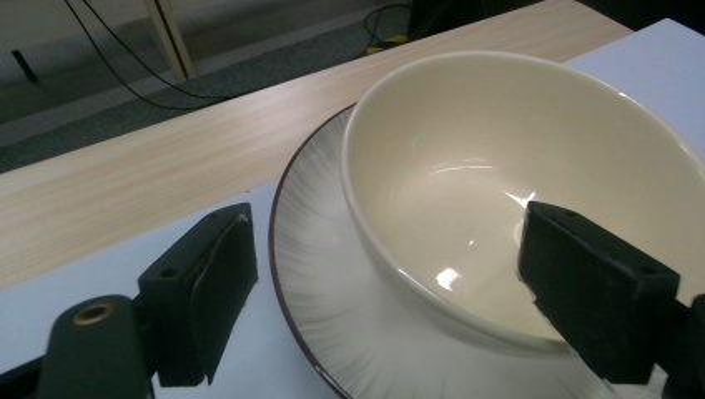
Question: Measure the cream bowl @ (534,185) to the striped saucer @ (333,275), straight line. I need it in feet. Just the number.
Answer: 0.4

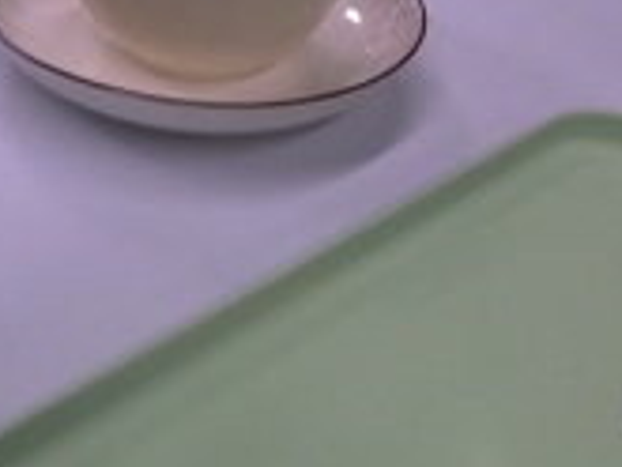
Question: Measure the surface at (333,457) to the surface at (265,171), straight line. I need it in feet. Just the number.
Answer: 0.4

